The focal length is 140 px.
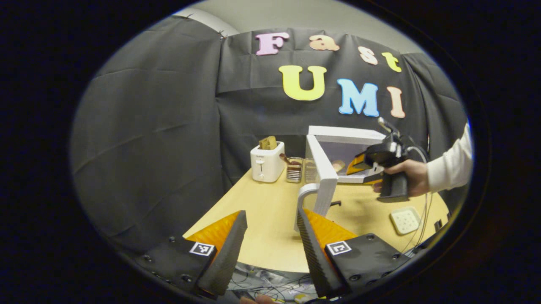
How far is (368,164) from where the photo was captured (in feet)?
0.95

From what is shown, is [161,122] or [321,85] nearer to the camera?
[161,122]

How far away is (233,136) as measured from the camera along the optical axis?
1.01 m

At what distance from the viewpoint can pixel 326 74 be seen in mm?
771

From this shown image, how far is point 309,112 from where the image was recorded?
89.0cm

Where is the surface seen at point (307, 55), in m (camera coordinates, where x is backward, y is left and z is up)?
(-0.739, -0.278, 0.870)

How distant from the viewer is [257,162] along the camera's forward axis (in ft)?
2.02

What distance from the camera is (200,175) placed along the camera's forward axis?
82.8 centimetres

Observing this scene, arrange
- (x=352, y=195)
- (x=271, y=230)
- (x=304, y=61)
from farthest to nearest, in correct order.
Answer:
(x=304, y=61), (x=352, y=195), (x=271, y=230)

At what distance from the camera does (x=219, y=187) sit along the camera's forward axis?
3.287ft

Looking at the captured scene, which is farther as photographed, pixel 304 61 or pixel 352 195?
pixel 304 61

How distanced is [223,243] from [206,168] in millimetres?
908

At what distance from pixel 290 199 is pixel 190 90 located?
910mm

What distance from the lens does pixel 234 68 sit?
32.94 inches

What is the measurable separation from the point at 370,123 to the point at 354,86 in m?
0.34

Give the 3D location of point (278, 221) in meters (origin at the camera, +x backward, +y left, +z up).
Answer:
(-0.387, -0.024, -0.248)

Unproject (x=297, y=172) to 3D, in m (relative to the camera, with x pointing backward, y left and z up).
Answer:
(-0.626, -0.127, -0.100)

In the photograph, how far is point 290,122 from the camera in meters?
0.93

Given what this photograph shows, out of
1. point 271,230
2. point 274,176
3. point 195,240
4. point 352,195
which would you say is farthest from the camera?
point 274,176

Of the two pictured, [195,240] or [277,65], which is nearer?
[195,240]

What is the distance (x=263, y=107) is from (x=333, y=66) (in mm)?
676

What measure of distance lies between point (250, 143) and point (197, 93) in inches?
22.66

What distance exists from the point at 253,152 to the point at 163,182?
0.56m
